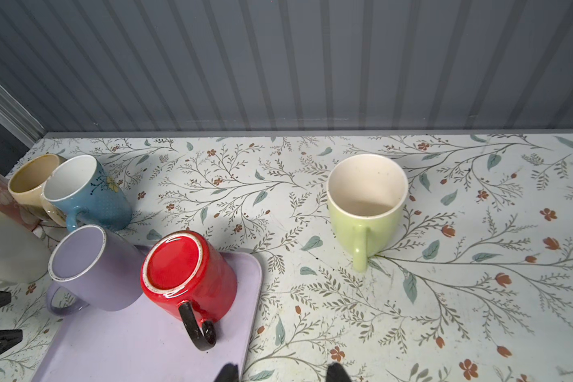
1. Would moving the red mug at pixel (187, 277) a bit to the left, as the camera sees it, bring it sideways closer to the lavender mug at pixel (95, 262)?
Yes.
2. To carry something from the lavender mug at pixel (95, 262) over to the red mug at pixel (187, 277), which direction in the camera image does the arm travel, left or right?
Right.
3. Does dragging the lavender tray at pixel (122, 378) rightward take it away from the middle of the image?
No.
